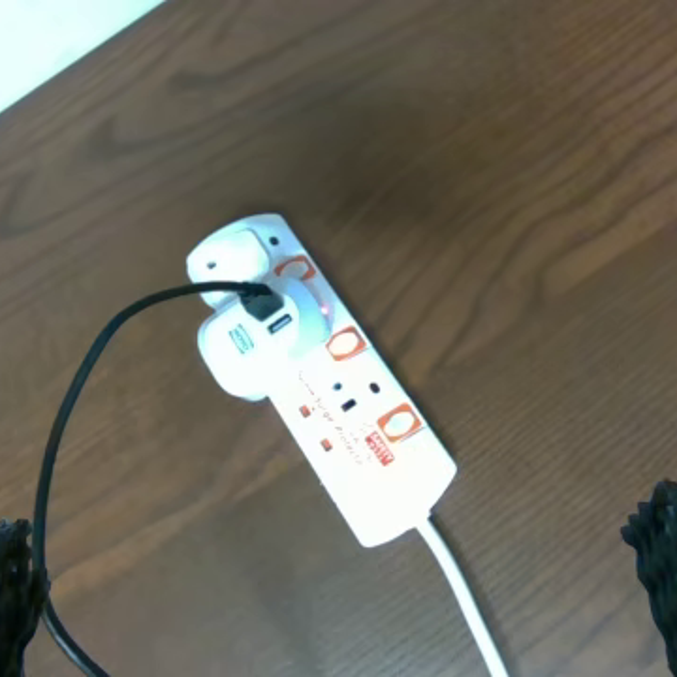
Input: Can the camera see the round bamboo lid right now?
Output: No.
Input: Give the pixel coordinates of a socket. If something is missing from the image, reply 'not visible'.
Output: (328, 407)
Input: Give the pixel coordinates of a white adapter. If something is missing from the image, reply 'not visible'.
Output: (239, 343)
